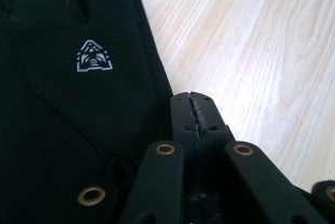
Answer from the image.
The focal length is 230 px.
Looking at the picture, what's the actual width of the small white emblem @ [94, 57]? Roughly 13 mm.
Based on this photo, what's the distance between the glove @ [38, 103] and the small white emblem @ [94, 57]? Just about 29 mm.
